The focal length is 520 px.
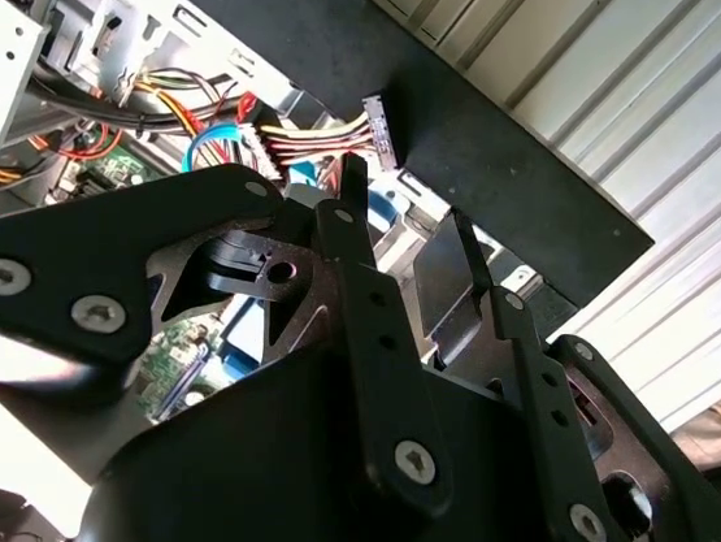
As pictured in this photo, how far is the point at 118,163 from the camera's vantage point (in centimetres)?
36.0

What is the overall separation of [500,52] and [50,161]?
31.6 centimetres

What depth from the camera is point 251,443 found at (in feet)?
0.218

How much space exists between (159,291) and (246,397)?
1.25 inches

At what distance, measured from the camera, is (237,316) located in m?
0.241

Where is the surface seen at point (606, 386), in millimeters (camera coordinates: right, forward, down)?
(54, 112, 25)

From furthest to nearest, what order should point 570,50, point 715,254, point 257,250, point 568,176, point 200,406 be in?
1. point 715,254
2. point 570,50
3. point 568,176
4. point 257,250
5. point 200,406

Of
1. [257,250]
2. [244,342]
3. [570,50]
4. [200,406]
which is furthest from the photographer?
[570,50]

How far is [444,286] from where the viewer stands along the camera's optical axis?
0.140m

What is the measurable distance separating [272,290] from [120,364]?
52mm

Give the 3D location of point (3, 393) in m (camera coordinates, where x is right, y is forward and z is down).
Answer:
(-0.045, 0.066, 0.015)

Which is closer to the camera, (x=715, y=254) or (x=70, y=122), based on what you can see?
(x=70, y=122)

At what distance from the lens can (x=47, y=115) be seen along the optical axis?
0.299m

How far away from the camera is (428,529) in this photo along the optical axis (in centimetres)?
6.5

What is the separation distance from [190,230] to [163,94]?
23.3 centimetres

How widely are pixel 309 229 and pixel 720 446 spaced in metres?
0.792

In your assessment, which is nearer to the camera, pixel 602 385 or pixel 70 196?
pixel 602 385

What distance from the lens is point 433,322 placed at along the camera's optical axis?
0.449ft

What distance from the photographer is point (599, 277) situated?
0.615 feet

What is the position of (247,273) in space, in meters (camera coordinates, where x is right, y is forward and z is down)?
(-0.025, 0.113, 0.001)

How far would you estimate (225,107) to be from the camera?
287mm

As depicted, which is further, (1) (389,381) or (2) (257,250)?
(2) (257,250)

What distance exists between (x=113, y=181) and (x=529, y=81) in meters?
0.293
